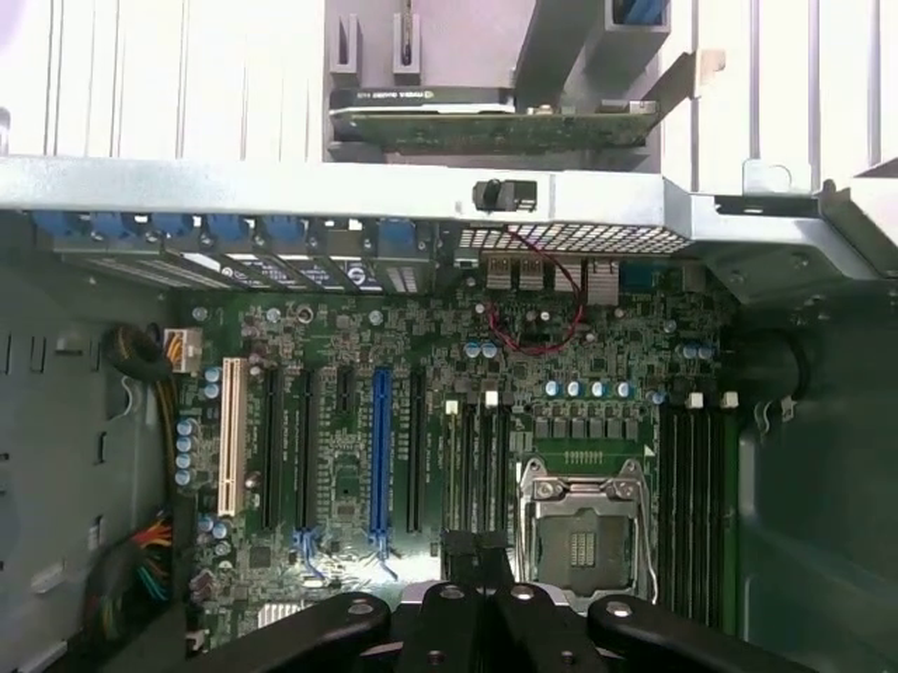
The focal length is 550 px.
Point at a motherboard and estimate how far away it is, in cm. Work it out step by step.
Location: (357, 426)
Opposite edges: (178, 470), (661, 440)
Apparent span = √((661 - 178)² + (470 - 440)²) = 484 px
Real span ≈ 27.5 cm
Distance = focal length · real span / apparent span = 550 · 27.5 / 484 = 31.2 cm
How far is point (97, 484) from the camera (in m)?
0.25
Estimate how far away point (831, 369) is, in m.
0.25
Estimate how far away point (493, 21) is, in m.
0.34
